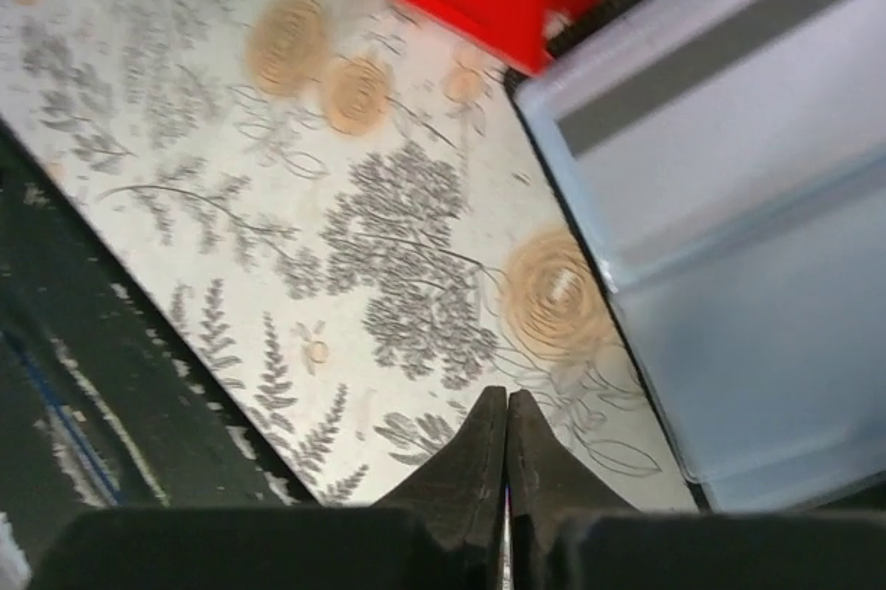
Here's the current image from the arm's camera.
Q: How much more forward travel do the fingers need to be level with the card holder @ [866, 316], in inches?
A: 0.6 inches
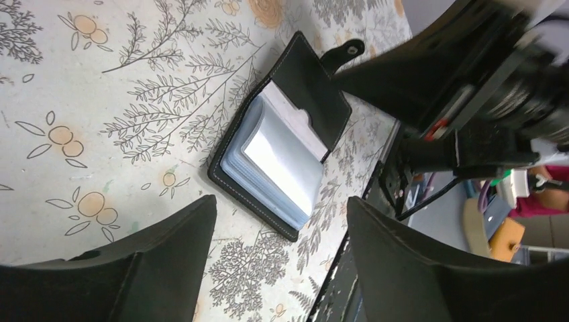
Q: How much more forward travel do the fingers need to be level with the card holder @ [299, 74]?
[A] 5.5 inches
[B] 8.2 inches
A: A
